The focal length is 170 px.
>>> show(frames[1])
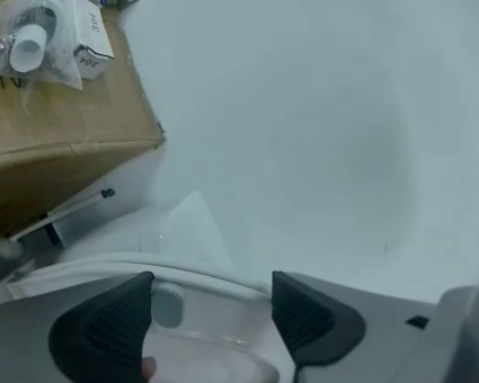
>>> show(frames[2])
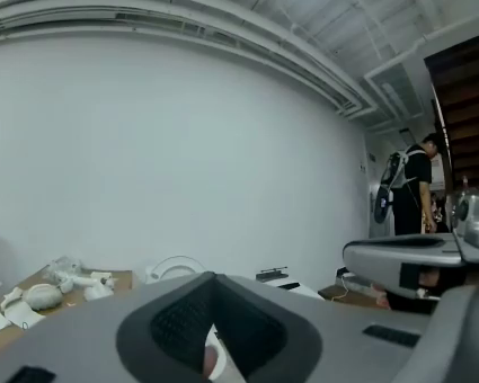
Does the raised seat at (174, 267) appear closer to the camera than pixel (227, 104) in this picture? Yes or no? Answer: yes
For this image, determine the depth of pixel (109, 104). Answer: I'd estimate 0.883 metres.
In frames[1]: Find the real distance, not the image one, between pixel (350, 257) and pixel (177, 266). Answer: About 0.409 metres, straight-line.
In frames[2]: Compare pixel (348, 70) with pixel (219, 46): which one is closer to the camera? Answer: pixel (219, 46)
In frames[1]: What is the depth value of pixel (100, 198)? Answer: 0.329 metres from the camera.
